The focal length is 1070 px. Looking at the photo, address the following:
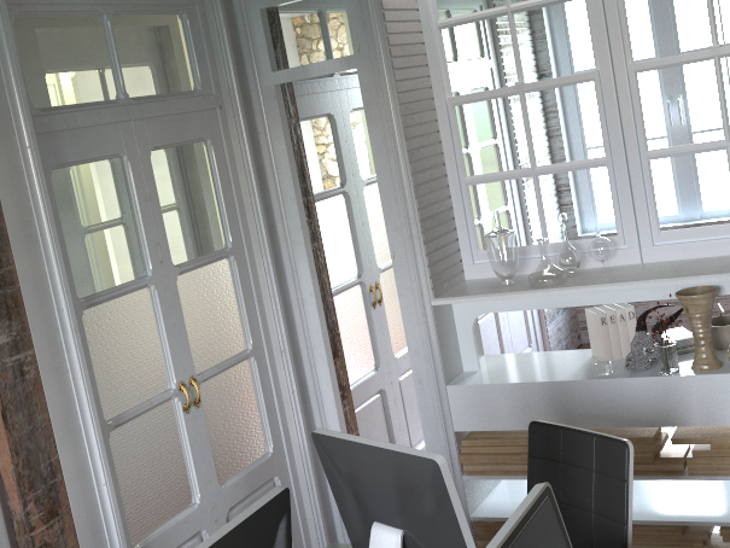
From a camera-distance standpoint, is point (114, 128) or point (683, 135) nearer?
point (114, 128)

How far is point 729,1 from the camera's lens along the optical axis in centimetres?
377

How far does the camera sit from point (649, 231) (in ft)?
13.3

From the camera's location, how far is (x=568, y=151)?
4.15m

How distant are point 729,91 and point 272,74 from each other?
5.69ft

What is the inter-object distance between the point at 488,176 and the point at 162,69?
1.35 m

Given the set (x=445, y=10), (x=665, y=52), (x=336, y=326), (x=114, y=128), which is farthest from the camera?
(x=336, y=326)

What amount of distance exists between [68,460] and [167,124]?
130 cm

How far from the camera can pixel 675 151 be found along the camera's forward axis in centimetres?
394

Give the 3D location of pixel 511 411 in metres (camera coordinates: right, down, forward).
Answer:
(0.56, 0.52, 4.11)

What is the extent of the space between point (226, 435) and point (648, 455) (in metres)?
1.56

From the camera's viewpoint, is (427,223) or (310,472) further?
(310,472)

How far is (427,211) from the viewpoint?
164 inches

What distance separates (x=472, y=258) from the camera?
440 centimetres

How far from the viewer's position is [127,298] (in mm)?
3644

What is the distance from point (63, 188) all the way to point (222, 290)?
0.89 m

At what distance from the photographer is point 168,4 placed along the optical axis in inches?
156

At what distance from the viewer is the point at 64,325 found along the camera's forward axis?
3275mm

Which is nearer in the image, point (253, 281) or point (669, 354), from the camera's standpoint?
point (669, 354)

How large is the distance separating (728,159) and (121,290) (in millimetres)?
2203

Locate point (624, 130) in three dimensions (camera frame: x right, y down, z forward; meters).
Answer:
(0.97, -0.54, 4.01)

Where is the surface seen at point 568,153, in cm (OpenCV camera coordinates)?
(79, -47, 415)

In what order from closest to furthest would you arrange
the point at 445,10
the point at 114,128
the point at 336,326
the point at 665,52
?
1. the point at 114,128
2. the point at 665,52
3. the point at 445,10
4. the point at 336,326
